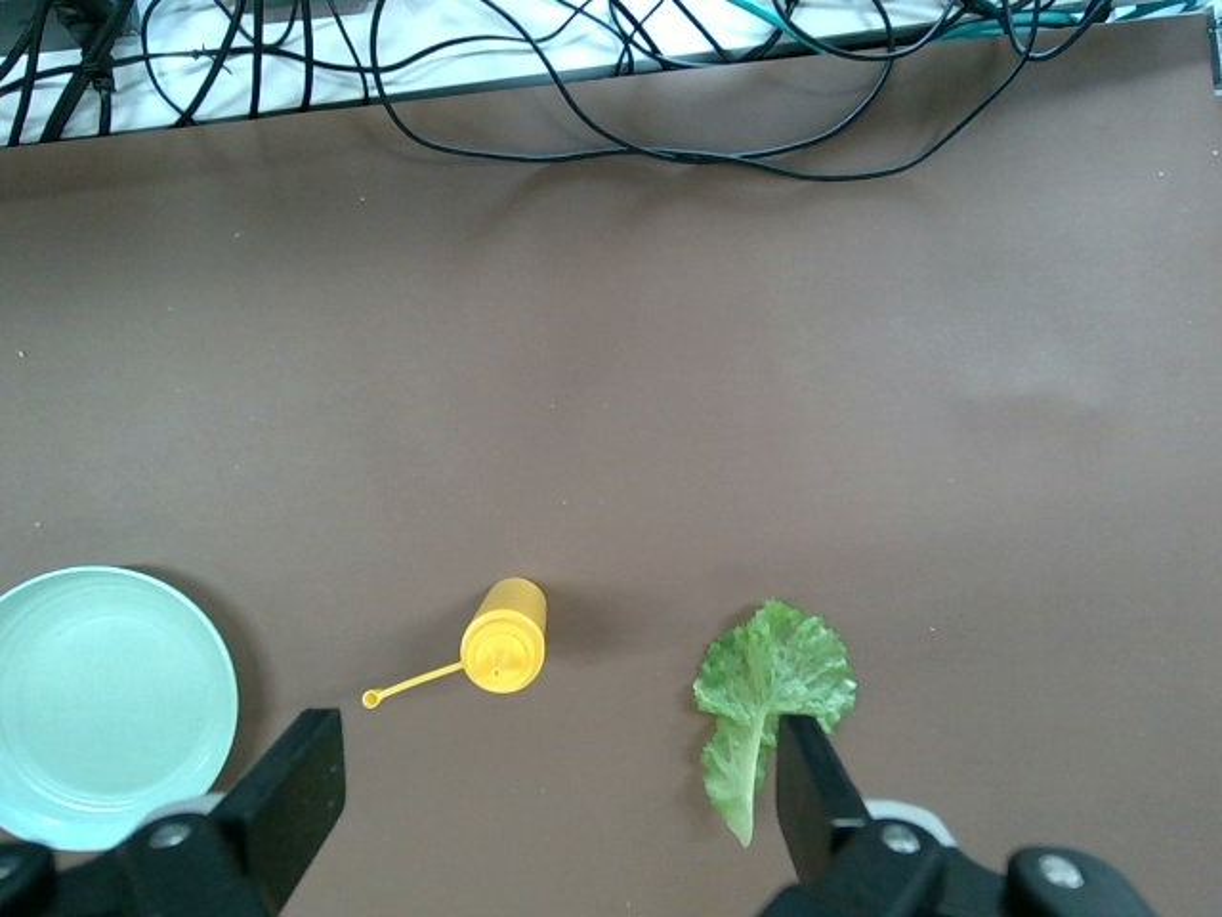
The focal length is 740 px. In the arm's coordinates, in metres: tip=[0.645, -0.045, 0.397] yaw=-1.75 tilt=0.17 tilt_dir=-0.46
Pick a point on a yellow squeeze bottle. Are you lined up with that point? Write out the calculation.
Yellow squeeze bottle: pixel (503, 650)
Going straight down, the gripper lands at: (572, 566)
Error right in the picture ≈ -0.039 m
Error up in the picture ≈ -0.032 m
Picture right, in the arm's axes = (cos(yaw), sin(yaw)) = (cos(-1.75), sin(-1.75)) = (-0.178, -0.984)
Picture up, in the arm's axes = (-sin(yaw), cos(yaw)) = (0.984, -0.178)
Move = error right * picture right + error up * picture up = -0.039 * (-0.178, -0.984) + (-0.032) * (0.984, -0.178) = (-0.025, 0.044) m
New position = tip + move = (0.645, -0.045) + (-0.025, 0.044) = (0.620, -0.001) m
Distance to move = sqrt((-0.025)^2 + 0.044^2) = 0.051 m
Lined up (within 0.02 m)? 0.051 >= 0.02, so no
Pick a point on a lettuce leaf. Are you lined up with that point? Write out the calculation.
Lettuce leaf: pixel (783, 663)
Going straight down, the gripper lands at: (572, 566)
Error right in the picture ≈ 0.158 m
Error up in the picture ≈ -0.075 m
Picture right, in the arm's axes = (cos(yaw), sin(yaw)) = (cos(-1.75), sin(-1.75)) = (-0.178, -0.984)
Picture up, in the arm's axes = (-sin(yaw), cos(yaw)) = (0.984, -0.178)
Move = error right * picture right + error up * picture up = 0.158 * (-0.178, -0.984) + (-0.075) * (0.984, -0.178) = (-0.102, -0.142) m
New position = tip + move = (0.645, -0.045) + (-0.102, -0.142) = (0.543, -0.187) m
Distance to move = sqrt((-0.102)^2 + (-0.142)^2) = 0.175 m
Lined up (within 0.02 m)? 0.175 >= 0.02, so no
